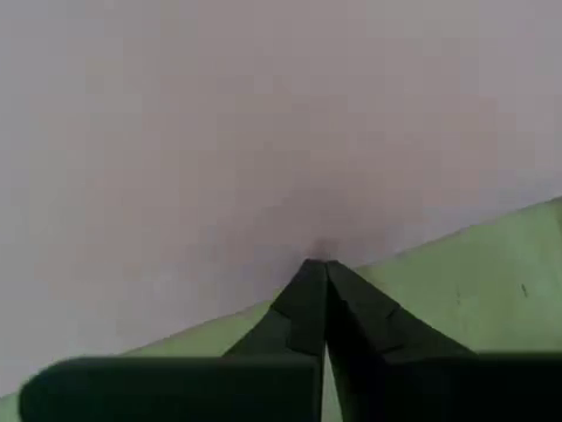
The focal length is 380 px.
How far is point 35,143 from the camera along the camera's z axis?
9.9cm

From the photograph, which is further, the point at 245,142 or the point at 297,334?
the point at 245,142

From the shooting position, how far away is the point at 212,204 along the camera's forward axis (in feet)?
0.327

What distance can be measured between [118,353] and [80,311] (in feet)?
0.049

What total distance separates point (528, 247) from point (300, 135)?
0.224 ft

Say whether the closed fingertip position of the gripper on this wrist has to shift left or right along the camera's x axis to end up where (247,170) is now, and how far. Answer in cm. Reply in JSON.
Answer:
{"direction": "left", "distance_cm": 2.2}

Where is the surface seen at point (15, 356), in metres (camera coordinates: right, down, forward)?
(-0.070, 0.038, 0.100)

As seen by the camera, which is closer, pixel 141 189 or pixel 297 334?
pixel 297 334

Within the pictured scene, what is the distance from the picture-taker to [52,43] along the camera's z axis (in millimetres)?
99

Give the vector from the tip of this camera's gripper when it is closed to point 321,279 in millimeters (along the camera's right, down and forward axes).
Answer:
(-4, -3, -21)

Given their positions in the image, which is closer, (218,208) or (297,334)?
(297,334)

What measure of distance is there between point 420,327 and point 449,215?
0.143 ft

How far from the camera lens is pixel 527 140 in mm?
99

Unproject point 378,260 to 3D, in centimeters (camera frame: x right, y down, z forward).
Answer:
(2.6, 1.3, 10.0)

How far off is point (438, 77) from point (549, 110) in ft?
0.103

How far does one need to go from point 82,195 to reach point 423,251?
0.090 m

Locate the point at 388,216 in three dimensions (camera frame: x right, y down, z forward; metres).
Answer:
(0.028, 0.001, 0.100)

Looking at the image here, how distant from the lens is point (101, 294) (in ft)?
0.329

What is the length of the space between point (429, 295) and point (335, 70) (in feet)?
0.211

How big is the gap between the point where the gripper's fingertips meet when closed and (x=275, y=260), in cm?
1.8

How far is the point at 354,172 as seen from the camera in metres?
0.100

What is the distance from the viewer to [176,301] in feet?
0.329

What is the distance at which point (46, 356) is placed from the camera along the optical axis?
100 mm

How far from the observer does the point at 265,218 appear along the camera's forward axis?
0.100 m
